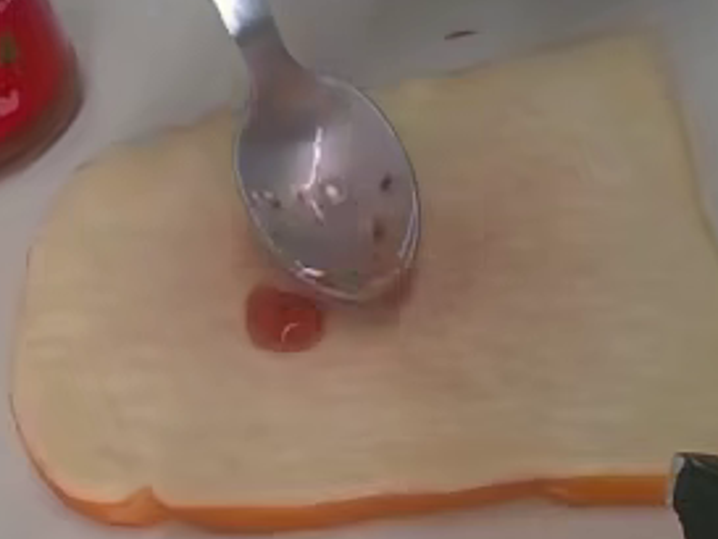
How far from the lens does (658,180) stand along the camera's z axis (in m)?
0.202

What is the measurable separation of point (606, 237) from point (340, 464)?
6.4 cm

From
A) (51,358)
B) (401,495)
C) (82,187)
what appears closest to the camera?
(401,495)

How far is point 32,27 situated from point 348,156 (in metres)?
0.106

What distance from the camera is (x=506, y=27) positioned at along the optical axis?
25.9 centimetres

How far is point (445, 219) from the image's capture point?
0.671 ft

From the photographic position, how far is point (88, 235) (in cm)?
21.9

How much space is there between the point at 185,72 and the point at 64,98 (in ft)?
0.104

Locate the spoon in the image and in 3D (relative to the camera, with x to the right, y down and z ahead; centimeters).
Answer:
(324,198), at (-0.6, -1.2, 18.0)

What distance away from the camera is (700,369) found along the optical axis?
6.85 inches

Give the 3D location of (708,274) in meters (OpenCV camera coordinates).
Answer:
(0.059, 0.002, 0.186)

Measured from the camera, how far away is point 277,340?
191mm

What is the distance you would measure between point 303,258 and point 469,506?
0.166 ft

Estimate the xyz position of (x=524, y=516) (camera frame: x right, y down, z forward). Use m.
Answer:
(0.027, 0.041, 0.171)

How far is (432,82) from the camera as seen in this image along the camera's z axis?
232 mm

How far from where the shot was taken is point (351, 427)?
0.580ft

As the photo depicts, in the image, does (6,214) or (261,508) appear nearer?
(261,508)

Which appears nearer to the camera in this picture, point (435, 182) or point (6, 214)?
point (435, 182)
